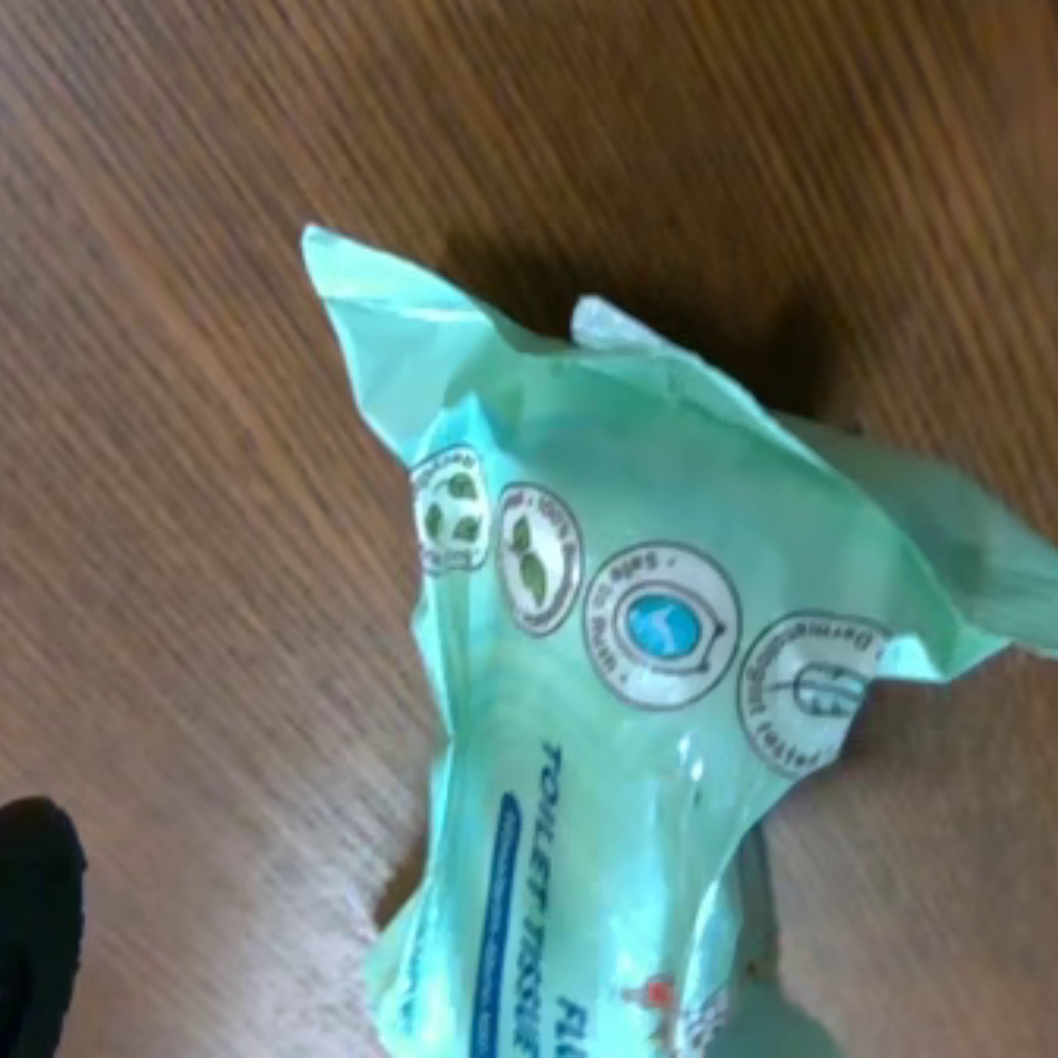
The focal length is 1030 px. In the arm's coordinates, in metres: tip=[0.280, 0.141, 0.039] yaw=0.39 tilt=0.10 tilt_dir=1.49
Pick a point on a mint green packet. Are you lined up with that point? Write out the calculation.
Mint green packet: at (700, 565)
Going straight down, the gripper lands at: (628, 604)
Offset right in the image ~ 0.005 m
Offset up in the image ~ 0.028 m
Image right, in the arm's axes = (cos(yaw), sin(yaw)) = (cos(0.39), sin(0.39)) = (0.925, 0.380)
Image up, in the arm's axes = (-sin(yaw), cos(yaw)) = (-0.380, 0.925)
Move = offset right * image right + offset up * image up = 0.005 * (0.925, 0.380) + 0.028 * (-0.380, 0.925) = (-0.006, 0.028) m
Goal = tip + move = (0.280, 0.141) + (-0.006, 0.028) = (0.274, 0.169) m
Length of the move = sqrt((-0.006)**2 + 0.028**2) = 0.029 m
Lined up (within 0.02 m)? 0.029 >= 0.02, so no
